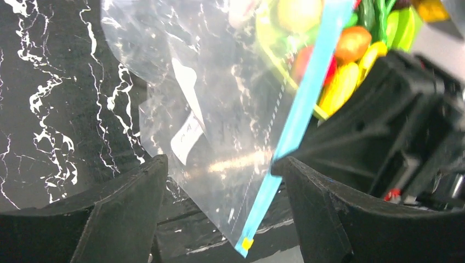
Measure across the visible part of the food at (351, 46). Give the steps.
True span ≈ 6.6 cm
Edge pixels: (345, 63), (360, 26)
Apparent span = √((360 − 345)² + (63 − 26)²) = 40 px
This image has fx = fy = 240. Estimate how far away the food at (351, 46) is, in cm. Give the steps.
Depth = focal length × true span / apparent span = 240 × 6.6 / 40 = 39.6 cm
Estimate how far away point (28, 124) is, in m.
0.355
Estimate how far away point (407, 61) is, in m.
0.151
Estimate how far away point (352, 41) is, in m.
0.398
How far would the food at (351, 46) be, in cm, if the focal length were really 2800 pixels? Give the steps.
Depth = focal length × true span / apparent span = 2800 × 6.6 / 40 = 462.0 cm
